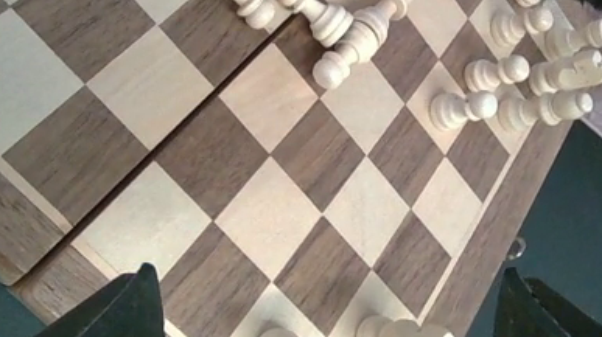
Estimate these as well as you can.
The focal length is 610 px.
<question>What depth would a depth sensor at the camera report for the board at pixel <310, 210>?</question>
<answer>around 21.8cm</answer>
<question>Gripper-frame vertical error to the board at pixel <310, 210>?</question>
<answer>5.9cm down</answer>
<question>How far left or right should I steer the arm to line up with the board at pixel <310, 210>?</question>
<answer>0.8cm to the left</answer>
